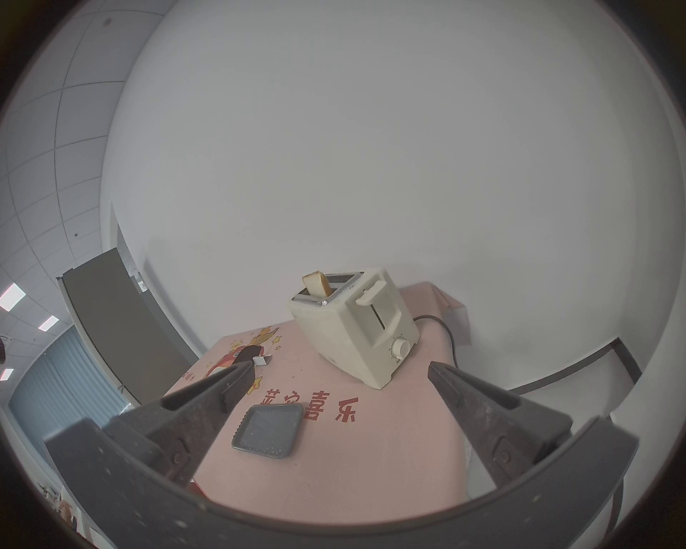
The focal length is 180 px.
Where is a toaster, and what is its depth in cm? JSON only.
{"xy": [349, 332], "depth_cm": 23.5}
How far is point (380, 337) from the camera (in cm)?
26.7
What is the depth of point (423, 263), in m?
0.473
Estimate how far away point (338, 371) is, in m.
0.339
